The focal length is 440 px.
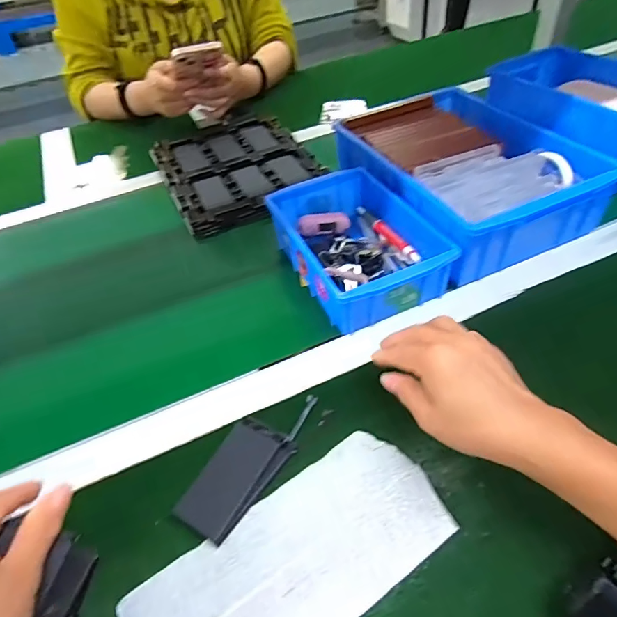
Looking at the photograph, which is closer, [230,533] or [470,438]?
[470,438]

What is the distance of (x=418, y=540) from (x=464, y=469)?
0.214 ft

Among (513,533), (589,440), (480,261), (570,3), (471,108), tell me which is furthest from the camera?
(570,3)

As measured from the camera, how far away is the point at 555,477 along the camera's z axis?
0.262 metres

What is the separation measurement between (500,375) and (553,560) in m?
0.120

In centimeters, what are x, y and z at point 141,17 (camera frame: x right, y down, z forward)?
(-30.9, -53.9, 81.8)

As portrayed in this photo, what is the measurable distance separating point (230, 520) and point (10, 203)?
1127mm

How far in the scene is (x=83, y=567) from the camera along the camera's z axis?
0.983ft

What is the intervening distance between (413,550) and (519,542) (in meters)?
0.070

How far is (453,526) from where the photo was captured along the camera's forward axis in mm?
306

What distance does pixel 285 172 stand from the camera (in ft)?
2.113

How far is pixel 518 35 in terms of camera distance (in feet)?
2.747

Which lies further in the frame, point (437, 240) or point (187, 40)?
point (187, 40)

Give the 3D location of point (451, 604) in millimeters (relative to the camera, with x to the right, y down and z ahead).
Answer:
(89, 184, 276)

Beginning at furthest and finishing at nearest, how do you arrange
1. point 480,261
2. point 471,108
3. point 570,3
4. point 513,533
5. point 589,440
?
point 570,3 > point 471,108 > point 480,261 > point 513,533 > point 589,440

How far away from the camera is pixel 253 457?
351mm

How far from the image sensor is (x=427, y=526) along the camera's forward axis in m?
0.309

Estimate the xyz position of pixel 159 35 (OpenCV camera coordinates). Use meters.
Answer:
(-0.284, -0.520, 0.842)

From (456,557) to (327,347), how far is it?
0.206 meters

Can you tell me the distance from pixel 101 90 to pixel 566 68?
75.7 centimetres

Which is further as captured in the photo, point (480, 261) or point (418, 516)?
point (480, 261)

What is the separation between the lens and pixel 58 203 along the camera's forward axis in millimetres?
661

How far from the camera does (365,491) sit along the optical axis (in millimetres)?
330
